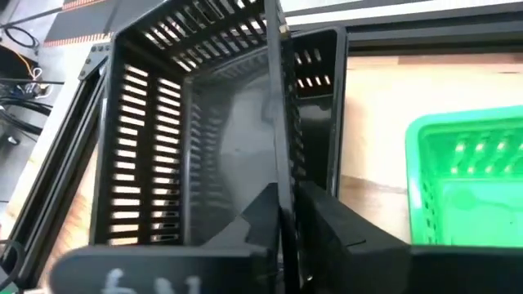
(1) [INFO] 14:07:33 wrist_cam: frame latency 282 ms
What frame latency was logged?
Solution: 282 ms
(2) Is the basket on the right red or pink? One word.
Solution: Green.
(3) Should you shift left or right to be lined up with the black basket located at x=196, y=130?
Solution: Left
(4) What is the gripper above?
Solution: The gripper is above a black slotted basket.
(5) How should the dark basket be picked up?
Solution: Grip its rim gently, keep level.
(6) Does the TCP fall short of the black basket located at x=196, y=130 after 0.05 m along its heading? True or false?
Solution: True
